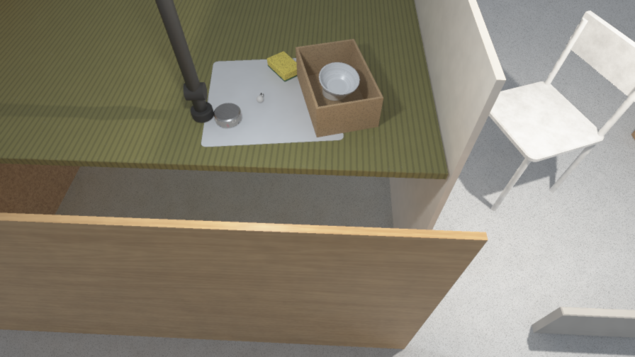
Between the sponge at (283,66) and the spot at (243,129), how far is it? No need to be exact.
About 30 cm.

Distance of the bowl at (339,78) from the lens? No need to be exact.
About 120 cm.

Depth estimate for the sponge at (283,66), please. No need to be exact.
About 134 cm.

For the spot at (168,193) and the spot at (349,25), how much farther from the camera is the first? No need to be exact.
About 59 cm.

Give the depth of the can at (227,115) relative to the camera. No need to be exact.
About 119 cm.

